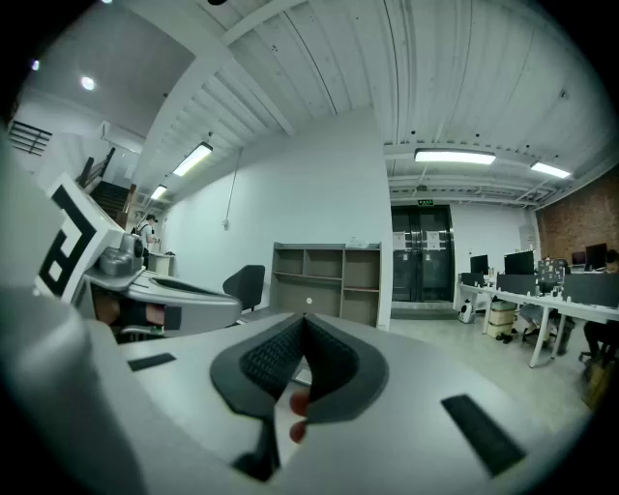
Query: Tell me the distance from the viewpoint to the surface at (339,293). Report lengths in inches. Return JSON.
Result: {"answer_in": 43.3}
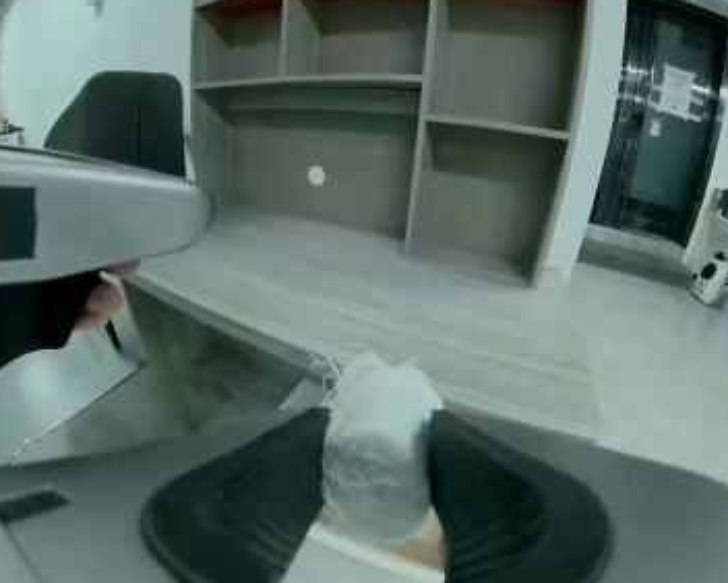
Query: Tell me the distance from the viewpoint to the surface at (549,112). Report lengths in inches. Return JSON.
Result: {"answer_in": 18.8}
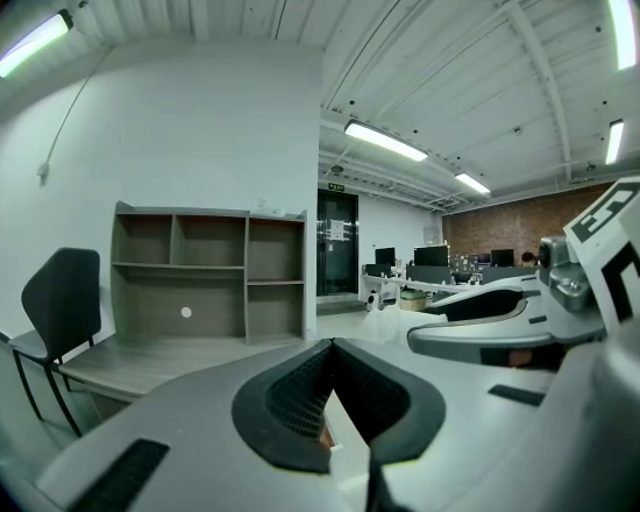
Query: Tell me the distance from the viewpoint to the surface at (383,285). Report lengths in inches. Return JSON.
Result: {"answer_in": 151.4}
